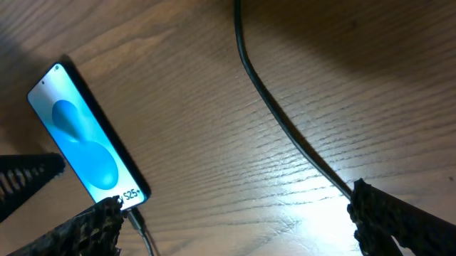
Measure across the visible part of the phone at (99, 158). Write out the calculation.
True size ≈ 15.4 cm
Edges: (45, 74), (131, 207)
Size in the image = √((131 - 45)² + (207 - 74)²) = 158 px
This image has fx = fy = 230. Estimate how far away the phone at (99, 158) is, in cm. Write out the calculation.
Distance = focal length · true size / size in the image = 230 · 15.4 / 158 = 22.4 cm
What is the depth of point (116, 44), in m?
0.197
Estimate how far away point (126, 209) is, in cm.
24.3
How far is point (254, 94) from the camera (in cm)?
17.1
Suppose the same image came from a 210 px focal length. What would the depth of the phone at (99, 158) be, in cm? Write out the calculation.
Distance = focal length · true size / size in the image = 210 · 15.4 / 158 = 20.5 cm
